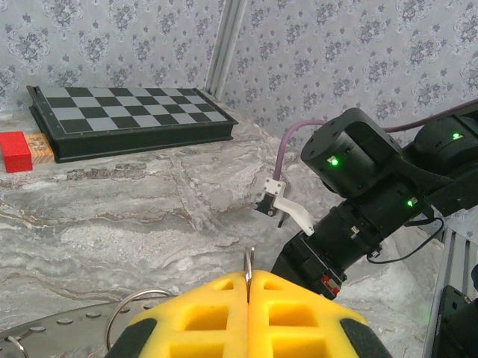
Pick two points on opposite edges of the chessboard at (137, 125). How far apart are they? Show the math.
Actual size ≈ 35.9 cm
Opposite edges: (37, 124), (232, 127)
Size in pixels = √((232 − 37)² + (127 − 124)²) = 195 px
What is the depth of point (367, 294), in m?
0.417
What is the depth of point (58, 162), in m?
0.438
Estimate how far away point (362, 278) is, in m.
0.442
